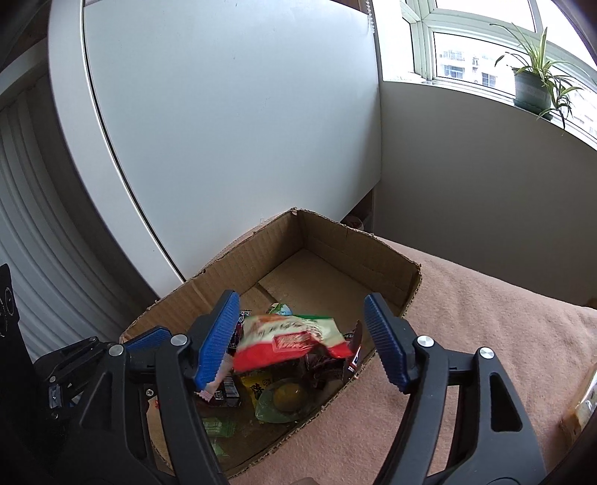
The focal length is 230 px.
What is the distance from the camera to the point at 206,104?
0.217 m

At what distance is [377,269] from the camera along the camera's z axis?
0.220 metres

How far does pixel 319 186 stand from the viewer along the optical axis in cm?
44.9

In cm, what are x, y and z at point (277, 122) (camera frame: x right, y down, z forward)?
(-3.3, -16.6, 31.0)

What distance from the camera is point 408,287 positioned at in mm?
194

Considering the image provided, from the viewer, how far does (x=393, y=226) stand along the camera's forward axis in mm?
757

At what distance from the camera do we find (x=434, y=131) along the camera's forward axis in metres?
0.487

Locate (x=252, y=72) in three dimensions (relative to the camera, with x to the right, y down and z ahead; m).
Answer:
(-0.062, -0.214, 0.242)

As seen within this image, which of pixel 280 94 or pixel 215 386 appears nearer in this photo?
pixel 215 386

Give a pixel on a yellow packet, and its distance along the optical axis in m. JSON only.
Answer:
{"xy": [256, 388], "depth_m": 0.163}

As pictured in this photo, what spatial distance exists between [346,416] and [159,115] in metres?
0.334

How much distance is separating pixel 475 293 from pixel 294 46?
42.4 cm

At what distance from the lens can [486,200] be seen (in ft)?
1.559

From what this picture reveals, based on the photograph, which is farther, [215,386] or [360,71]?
[360,71]

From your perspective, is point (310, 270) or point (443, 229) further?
point (443, 229)

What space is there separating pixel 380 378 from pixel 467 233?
608mm

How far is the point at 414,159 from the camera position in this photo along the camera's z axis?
57.3 cm

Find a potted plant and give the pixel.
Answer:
(531,88)

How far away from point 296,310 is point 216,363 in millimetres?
156

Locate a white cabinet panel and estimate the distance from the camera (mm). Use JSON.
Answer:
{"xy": [224, 131], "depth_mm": 250}

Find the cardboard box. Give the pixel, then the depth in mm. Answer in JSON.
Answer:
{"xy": [231, 261], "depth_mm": 238}
